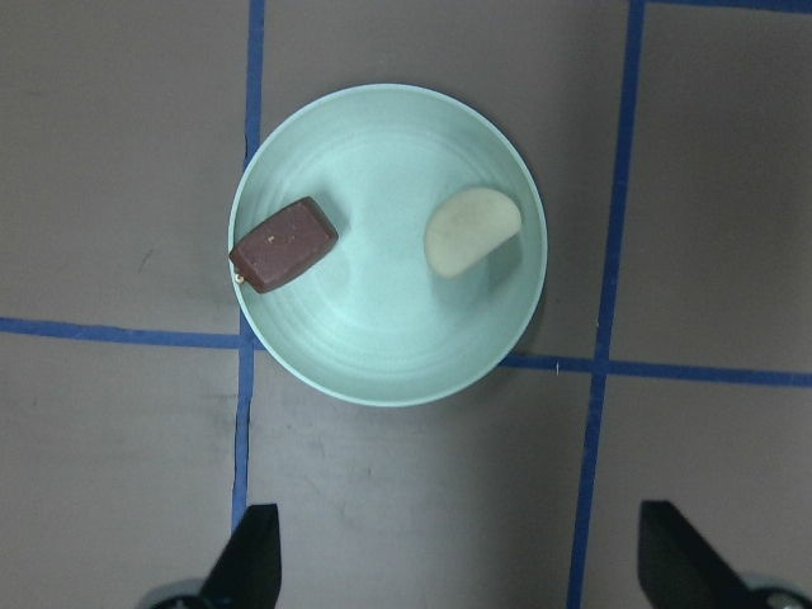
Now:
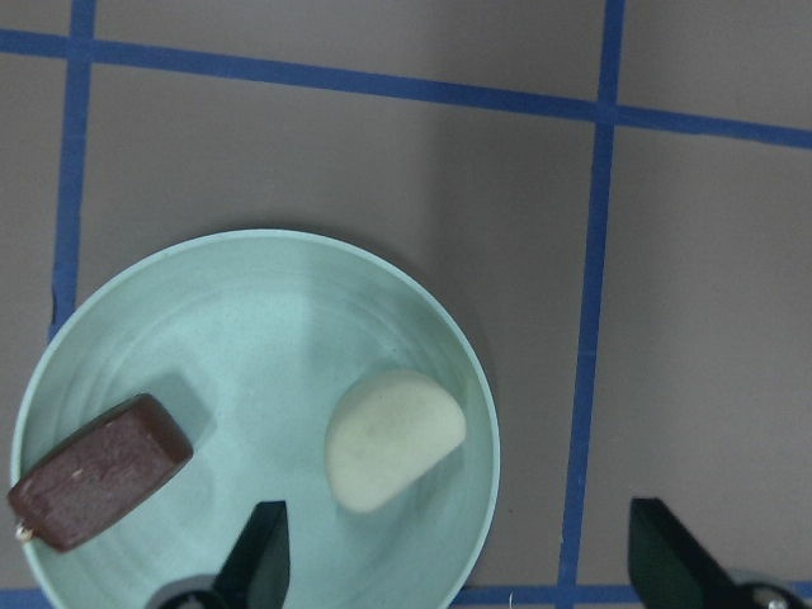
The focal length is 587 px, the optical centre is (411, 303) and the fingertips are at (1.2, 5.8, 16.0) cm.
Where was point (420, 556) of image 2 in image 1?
[490, 324]
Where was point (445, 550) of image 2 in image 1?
[508, 318]
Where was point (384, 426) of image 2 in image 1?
[463, 216]
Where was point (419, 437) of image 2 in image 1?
[487, 224]
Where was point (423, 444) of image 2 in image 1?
[490, 229]
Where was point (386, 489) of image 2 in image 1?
[465, 260]
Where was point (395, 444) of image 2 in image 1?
[471, 228]
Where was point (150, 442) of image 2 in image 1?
[314, 222]
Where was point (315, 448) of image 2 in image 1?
[417, 246]
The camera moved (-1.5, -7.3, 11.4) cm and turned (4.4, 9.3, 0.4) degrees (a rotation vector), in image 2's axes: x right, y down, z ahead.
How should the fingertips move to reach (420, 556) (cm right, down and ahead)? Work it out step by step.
Same point in image 1: (490, 324)
Lens distortion: small
Without the rotation = (490, 324) rotated by (-4.4, -9.3, -0.4) degrees = (395, 369)
Parallax in y = 369 - 556 = -187 px
Pixels from centre = 369 - 303 = 66 px
Depth = (focal length · move down - pixels from centre · move ahead) / parallax = (587 · (-7.3) - 66 · 11.4) / (-187) = (-4285.1 - 752.4) / (-187) = -5037.5 / (-187) = 26.9 cm
Right of the camera = (x - centre x) · depth / focal length = (420 - 411) · 26.9 / 587 = 0.4 cm
Down from the camera = (y - centre y) · depth / focal length = (556 - 303) · 26.9 / 587 = 11.6 cm
From the fingertips = (right, down, depth) - fingertips = (0.4, 11.6, 26.9) - (1.2, 5.8, 16.0) = (-0.8, 5.8, 10.9) cm
Between the fingers? no
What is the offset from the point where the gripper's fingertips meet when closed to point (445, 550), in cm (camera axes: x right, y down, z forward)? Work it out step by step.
Same point in image 1: (508, 318)
Lens distortion: small
Without the rotation = (508, 318) rotated by (-4.4, -9.3, -0.4) degrees = (412, 363)
Parallax in y = 363 - 550 = -187 px
Pixels from centre = 363 - 303 = 60 px
Depth = (focal length · move down - pixels from centre · move ahead) / parallax = (587 · (-7.3) - 60 · 11.4) / (-187) = (-4285.1 - 684) / (-187) = -4969.1 / (-187) = 26.6 cm
Right of the camera = (x - centre x) · depth / focal length = (445 - 411) · 26.6 / 587 = 1.5 cm
Down from the camera = (y - centre y) · depth / focal length = (550 - 303) · 26.6 / 587 = 11.2 cm
From the fingertips = (right, down, depth) - fingertips = (1.5, 11.2, 26.6) - (1.2, 5.8, 16.0) = (0.3, 5.4, 10.6) cm
Between the fingers? no
